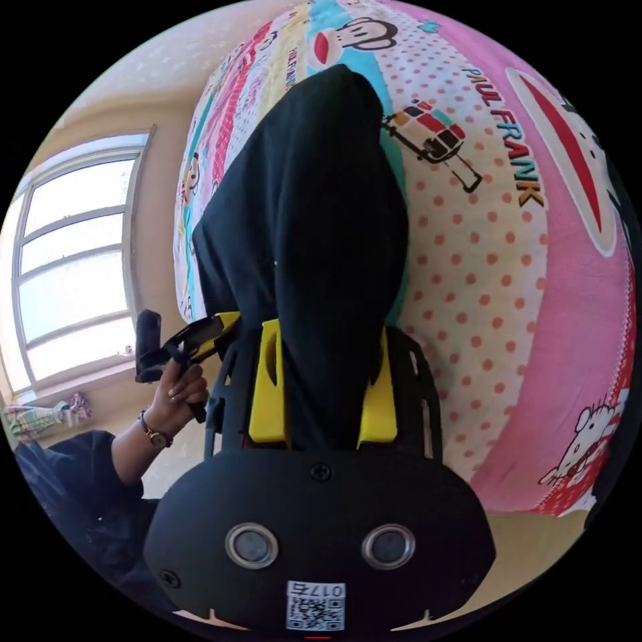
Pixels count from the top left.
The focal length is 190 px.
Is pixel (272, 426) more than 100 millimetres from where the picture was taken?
Nope.
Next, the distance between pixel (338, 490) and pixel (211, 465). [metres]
0.039 metres.
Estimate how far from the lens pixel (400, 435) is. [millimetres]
59 millimetres.
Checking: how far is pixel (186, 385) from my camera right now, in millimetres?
217 millimetres.
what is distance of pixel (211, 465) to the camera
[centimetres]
4.4 centimetres.
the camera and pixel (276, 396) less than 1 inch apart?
Nope.
